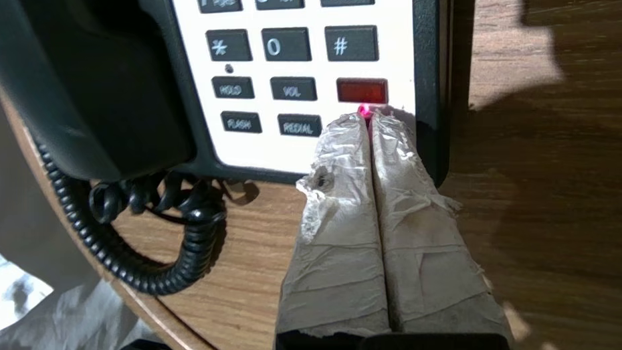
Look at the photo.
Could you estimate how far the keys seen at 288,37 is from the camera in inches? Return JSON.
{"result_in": 4.6}
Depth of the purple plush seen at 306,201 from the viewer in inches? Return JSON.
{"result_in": null}
